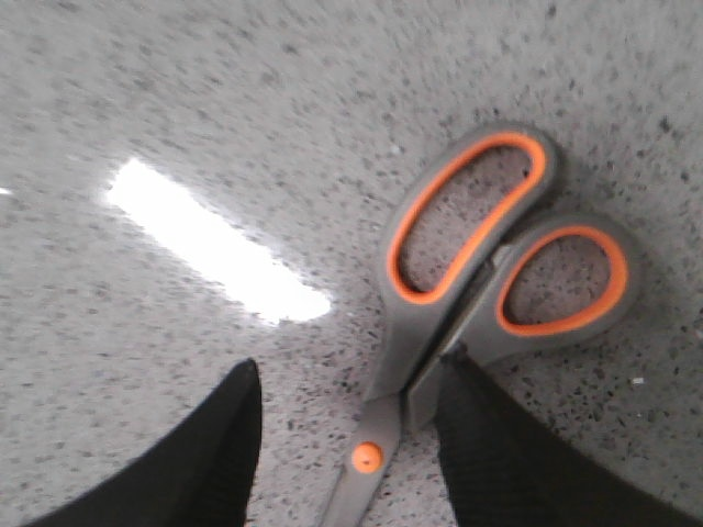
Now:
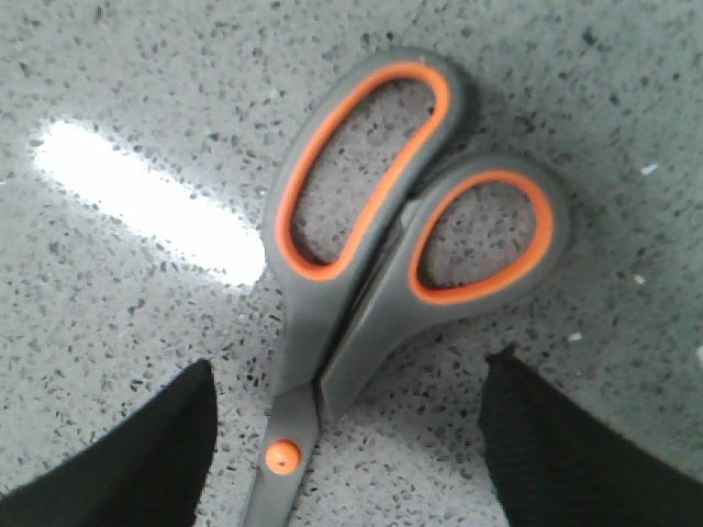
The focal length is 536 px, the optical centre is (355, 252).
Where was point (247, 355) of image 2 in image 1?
[345, 364]
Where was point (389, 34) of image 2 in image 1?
[496, 111]
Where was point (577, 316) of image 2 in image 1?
[641, 362]
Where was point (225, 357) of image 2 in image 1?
[326, 363]
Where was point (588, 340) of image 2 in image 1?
[650, 385]
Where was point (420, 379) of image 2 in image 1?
hidden
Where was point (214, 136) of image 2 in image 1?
[342, 180]
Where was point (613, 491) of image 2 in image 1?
on the gripper
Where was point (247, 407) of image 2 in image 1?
[339, 411]
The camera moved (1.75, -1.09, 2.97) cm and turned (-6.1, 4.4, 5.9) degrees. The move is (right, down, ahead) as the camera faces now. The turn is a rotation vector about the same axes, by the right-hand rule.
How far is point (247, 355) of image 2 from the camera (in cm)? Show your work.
Match in image 1: (345, 364)
Lens distortion: small
Corrected for the turn = (345, 364) rotated by (6.1, -4.4, -5.9) degrees = (313, 308)
Shift in x = 313 − 247 = 66 px
Pixels from centre = 313 − 355 = -42 px
Depth = (focal length × move right − pixels from centre × move ahead) / shift = (536 × 1.75 − (-42) × 2.97) / 66 = (938 − (-124.74)) / 66 = 1062.74 / 66 = 16.1 cm
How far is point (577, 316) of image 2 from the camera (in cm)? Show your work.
Match in image 1: (641, 362)
Lens distortion: small
Corrected for the turn = (641, 362) rotated by (6.1, -4.4, -5.9) degrees = (593, 274)
Shift in y = 274 − 316 = -42 px
Pixels from centre = 274 − 252 = 22 px
Depth = (focal length × move down − pixels from centre × move ahead) / shift = (536 × (-1.09) − 22 × 2.97) / (-42) = (-584.24 − 65.34) / (-42) = -649.58 / (-42) = 15.5 cm
